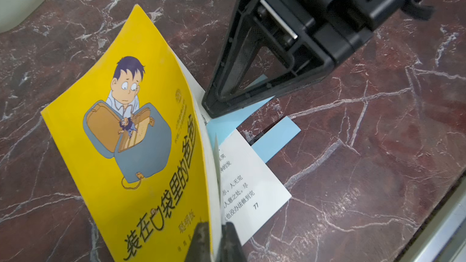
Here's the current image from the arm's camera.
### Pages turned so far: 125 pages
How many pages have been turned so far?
125 pages have been turned so far.

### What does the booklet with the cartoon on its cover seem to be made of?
Paper

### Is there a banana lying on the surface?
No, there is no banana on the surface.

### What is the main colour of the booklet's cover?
Yellow

### Looking at the image, how far left or right of the fingertips is the book at (137,129)? Round it.
left: 7 cm

### Find the depth of the book at (137,129). Round it.
approx. 19 cm

